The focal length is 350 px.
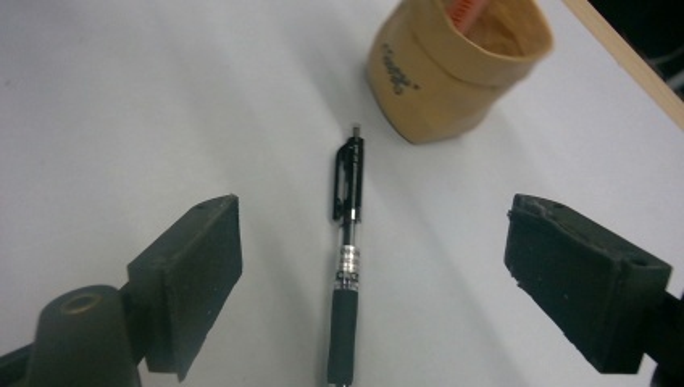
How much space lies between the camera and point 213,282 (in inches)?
3.22

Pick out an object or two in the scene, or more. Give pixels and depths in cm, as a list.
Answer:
- counter (121, 104): 18.0 cm
- pen (347, 258): 16.5 cm

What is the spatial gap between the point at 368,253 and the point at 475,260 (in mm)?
62

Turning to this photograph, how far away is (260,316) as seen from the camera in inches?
6.02

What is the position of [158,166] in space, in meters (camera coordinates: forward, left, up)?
(0.171, 0.089, 0.013)

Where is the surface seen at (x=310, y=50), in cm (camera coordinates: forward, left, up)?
(23.3, 2.0, 9.4)

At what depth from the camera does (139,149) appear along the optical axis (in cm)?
17.2

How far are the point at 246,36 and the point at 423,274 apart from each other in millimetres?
181

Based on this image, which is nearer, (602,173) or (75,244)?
(75,244)

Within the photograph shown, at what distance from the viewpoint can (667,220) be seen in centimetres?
24.8

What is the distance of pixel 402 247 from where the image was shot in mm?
185

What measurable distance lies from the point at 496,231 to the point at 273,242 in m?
0.129

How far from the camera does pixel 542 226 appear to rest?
8.3 centimetres

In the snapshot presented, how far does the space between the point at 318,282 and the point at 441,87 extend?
11.4cm

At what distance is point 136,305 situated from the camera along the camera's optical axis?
2.51 inches

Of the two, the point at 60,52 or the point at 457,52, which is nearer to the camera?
the point at 457,52

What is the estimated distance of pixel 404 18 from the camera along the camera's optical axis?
7.09 inches

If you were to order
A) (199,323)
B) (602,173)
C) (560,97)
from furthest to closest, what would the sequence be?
(560,97)
(602,173)
(199,323)
